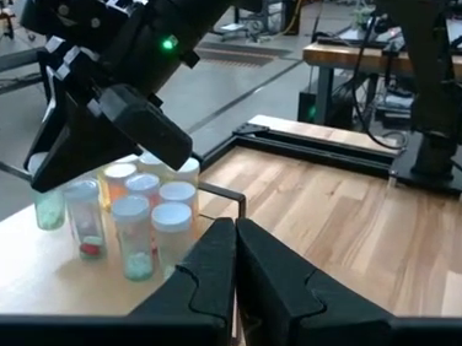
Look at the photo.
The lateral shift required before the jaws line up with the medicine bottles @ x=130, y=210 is 6.0 centimetres left.
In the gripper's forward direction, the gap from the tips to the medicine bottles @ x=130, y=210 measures 14.6 centimetres.
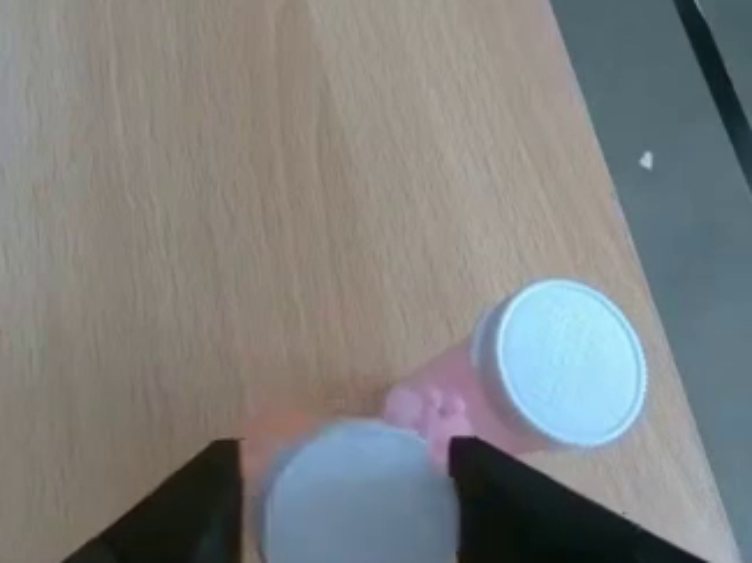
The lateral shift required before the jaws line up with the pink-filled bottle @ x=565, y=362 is 3.1 centimetres right.
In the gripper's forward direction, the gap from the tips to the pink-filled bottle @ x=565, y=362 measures 0.8 centimetres.
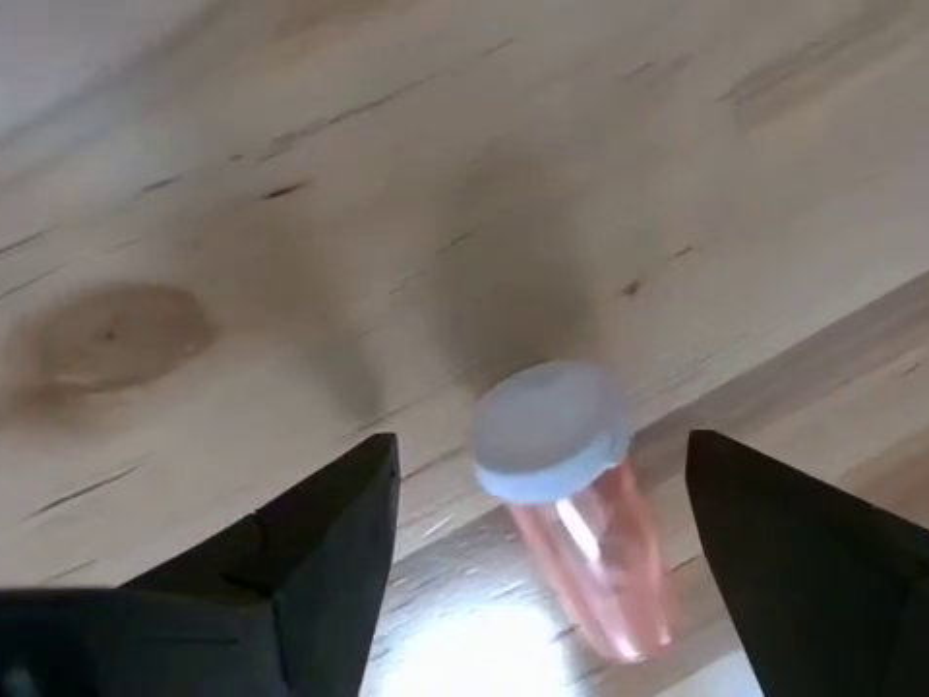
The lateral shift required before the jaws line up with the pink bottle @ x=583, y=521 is 0.6 centimetres right.
